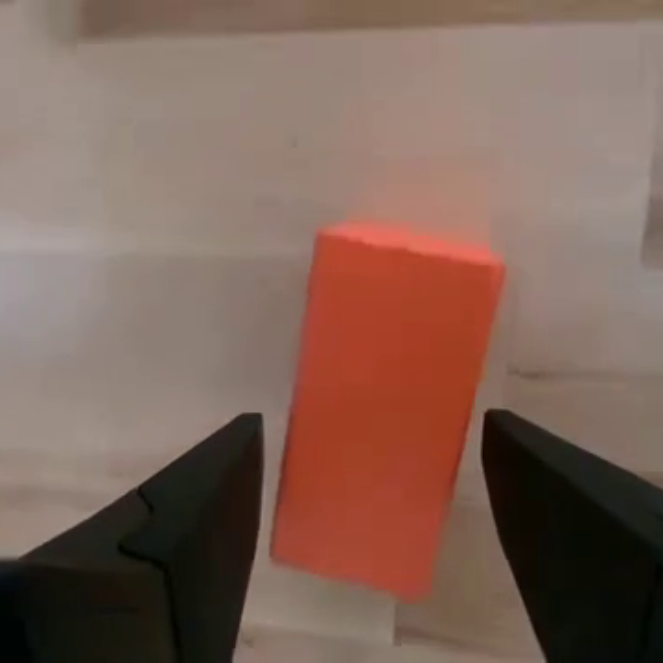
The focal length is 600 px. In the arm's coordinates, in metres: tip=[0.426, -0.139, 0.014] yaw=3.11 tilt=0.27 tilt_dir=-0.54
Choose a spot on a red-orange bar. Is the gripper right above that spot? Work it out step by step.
Red-orange bar: pixel (406, 288)
Spot straight below the gripper: (382, 433)
Gap right in the image ≈ 0.005 m
Gap up in the image ≈ 0.029 m
Image right, in the arm's axes = (cos(yaw), sin(yaw)) = (cos(3.11), sin(3.11)) = (-1.000, 0.032)
Image up, in the arm's axes = (-sin(yaw), cos(yaw)) = (-0.032, -1.000)
Move = gap right * image right + gap up * image up = 0.005 * (-1.000, 0.032) + 0.029 * (-0.032, -1.000) = (-0.006, -0.029) m
Goal = tip + move = (0.426, -0.139) + (-0.006, -0.029) = (0.420, -0.168) m
Length of the move = sqrt((-0.006)^2 + (-0.029)^2) = 0.030 m
Lined up (within 0.02 m)? 0.030 >= 0.02, so no
